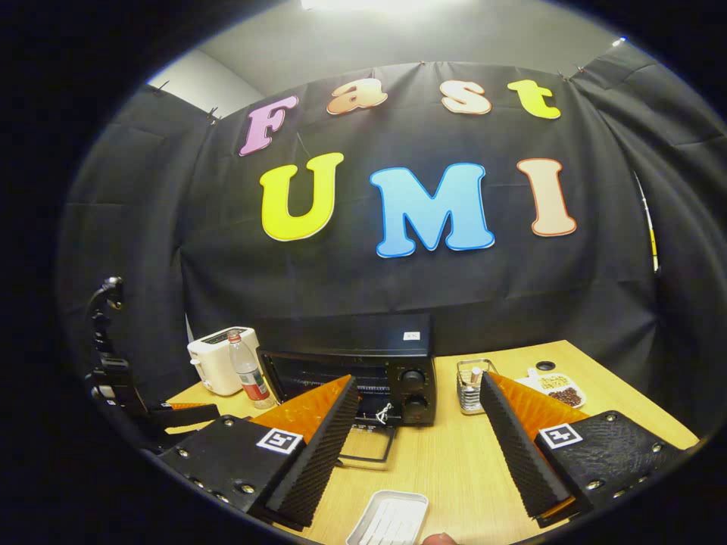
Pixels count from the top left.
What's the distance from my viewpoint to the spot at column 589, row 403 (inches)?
roughly 9.3 in
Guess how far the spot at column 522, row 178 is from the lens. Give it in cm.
roughly 56.7 cm
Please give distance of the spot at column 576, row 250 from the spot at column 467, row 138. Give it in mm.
roughly 529 mm
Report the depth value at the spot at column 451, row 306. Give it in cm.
roughly 64.7 cm
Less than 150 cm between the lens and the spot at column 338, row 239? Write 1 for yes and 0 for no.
1
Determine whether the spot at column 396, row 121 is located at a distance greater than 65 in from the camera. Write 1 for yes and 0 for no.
0
